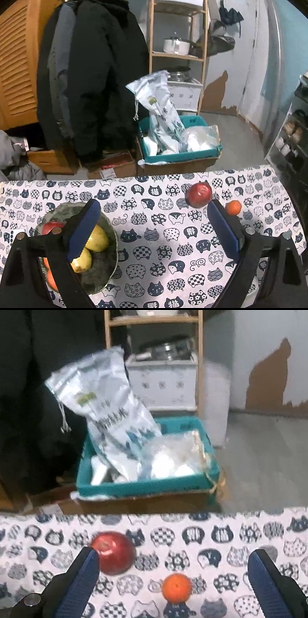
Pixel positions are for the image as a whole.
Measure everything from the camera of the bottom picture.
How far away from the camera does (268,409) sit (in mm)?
1581

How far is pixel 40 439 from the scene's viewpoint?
2.318 feet

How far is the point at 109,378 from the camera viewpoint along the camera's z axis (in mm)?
616

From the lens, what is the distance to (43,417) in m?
0.673

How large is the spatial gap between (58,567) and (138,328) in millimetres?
888

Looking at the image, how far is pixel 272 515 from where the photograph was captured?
1.308 ft

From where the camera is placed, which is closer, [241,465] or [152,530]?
[152,530]

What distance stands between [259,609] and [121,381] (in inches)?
24.20

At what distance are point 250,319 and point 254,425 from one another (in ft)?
2.330

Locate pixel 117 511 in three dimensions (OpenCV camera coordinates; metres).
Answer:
(-0.095, 0.120, 0.604)

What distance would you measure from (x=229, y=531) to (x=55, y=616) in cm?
37.0

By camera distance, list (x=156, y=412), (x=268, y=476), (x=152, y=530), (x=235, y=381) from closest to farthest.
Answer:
(x=152, y=530), (x=156, y=412), (x=268, y=476), (x=235, y=381)

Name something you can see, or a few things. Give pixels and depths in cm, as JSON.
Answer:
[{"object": "orange", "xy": [177, 588], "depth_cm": 30.3}, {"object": "red apple", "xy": [114, 552], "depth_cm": 33.6}]

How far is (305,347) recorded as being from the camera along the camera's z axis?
1.259 meters

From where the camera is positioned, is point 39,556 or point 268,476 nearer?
point 39,556

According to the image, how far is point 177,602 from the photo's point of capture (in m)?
0.303

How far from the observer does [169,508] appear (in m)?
0.608

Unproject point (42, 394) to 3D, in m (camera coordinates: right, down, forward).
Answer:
(-0.316, -0.204, 0.618)
